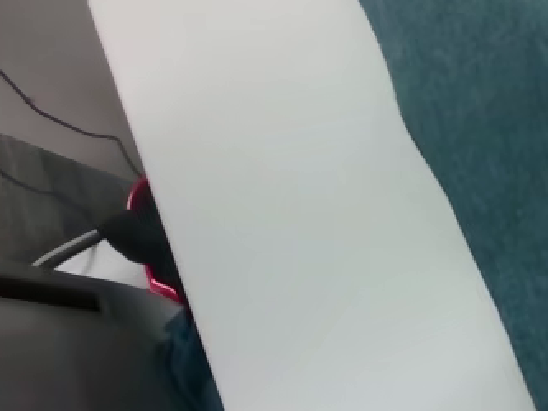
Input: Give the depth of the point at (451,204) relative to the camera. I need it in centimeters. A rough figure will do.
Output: 23 cm.
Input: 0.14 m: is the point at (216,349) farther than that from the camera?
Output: Yes.
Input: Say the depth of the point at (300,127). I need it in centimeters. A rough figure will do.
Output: 26 cm.
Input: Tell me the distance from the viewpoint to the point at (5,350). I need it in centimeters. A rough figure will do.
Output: 62 cm.
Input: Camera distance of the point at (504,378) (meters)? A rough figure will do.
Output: 0.22 m.
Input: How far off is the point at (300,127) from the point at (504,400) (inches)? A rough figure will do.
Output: 3 in.
